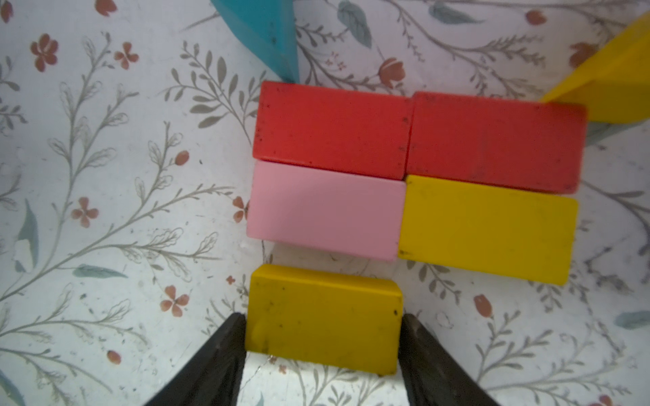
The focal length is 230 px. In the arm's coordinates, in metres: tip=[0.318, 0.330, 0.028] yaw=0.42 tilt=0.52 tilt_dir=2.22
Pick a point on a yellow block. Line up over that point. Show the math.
Yellow block: pixel (321, 317)
Where the gripper would land: (323, 329)
Error right in the picture ~ 0.000 m
Error up in the picture ~ 0.008 m
Picture right, in the arm's axes = (cos(yaw), sin(yaw)) = (cos(0.42), sin(0.42)) = (0.913, 0.408)
Picture up, in the arm's axes = (-sin(yaw), cos(yaw)) = (-0.408, 0.913)
Move = error right * picture right + error up * picture up = 0.000 * (0.913, 0.408) + 0.008 * (-0.408, 0.913) = (-0.003, 0.007) m
Goal = tip + move = (0.318, 0.330) + (-0.003, 0.007) = (0.315, 0.337) m
Length of the move = sqrt((-0.003)**2 + 0.007**2) = 0.008 m
Lined up before the move (within 0.02 m)? 0.008 < 0.02, so yes
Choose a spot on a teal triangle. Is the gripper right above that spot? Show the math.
Teal triangle: pixel (260, 23)
Where the gripper would land: (323, 329)
Error right in the picture ~ -0.018 m
Error up in the picture ~ 0.106 m
Picture right, in the arm's axes = (cos(yaw), sin(yaw)) = (cos(0.42), sin(0.42)) = (0.913, 0.408)
Picture up, in the arm's axes = (-sin(yaw), cos(yaw)) = (-0.408, 0.913)
Move = error right * picture right + error up * picture up = -0.018 * (0.913, 0.408) + 0.106 * (-0.408, 0.913) = (-0.060, 0.089) m
Goal = tip + move = (0.318, 0.330) + (-0.060, 0.089) = (0.258, 0.419) m
Length of the move = sqrt((-0.060)**2 + 0.089**2) = 0.107 m
Lined up (within 0.02 m)? 0.107 >= 0.02, so no
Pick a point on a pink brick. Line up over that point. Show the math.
Pink brick: pixel (328, 210)
Where the gripper would land: (323, 329)
Error right in the picture ~ 0.002 m
Error up in the picture ~ 0.046 m
Picture right, in the arm's axes = (cos(yaw), sin(yaw)) = (cos(0.42), sin(0.42)) = (0.913, 0.408)
Picture up, in the arm's axes = (-sin(yaw), cos(yaw)) = (-0.408, 0.913)
Move = error right * picture right + error up * picture up = 0.002 * (0.913, 0.408) + 0.046 * (-0.408, 0.913) = (-0.017, 0.043) m
Goal = tip + move = (0.318, 0.330) + (-0.017, 0.043) = (0.301, 0.373) m
Length of the move = sqrt((-0.017)**2 + 0.043**2) = 0.046 m
Lined up before the move (within 0.02 m)? 0.046 >= 0.02, so no
